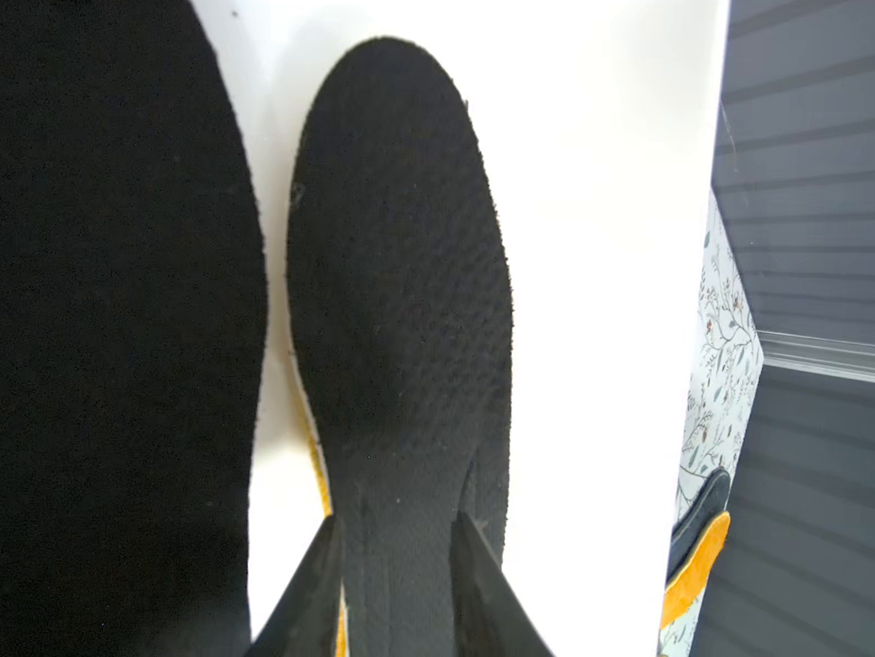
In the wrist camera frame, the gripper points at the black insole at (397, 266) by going up.
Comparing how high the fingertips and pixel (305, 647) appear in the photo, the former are higher.
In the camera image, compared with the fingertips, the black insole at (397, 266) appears higher.
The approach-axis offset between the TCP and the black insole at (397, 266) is 3.8 centimetres.
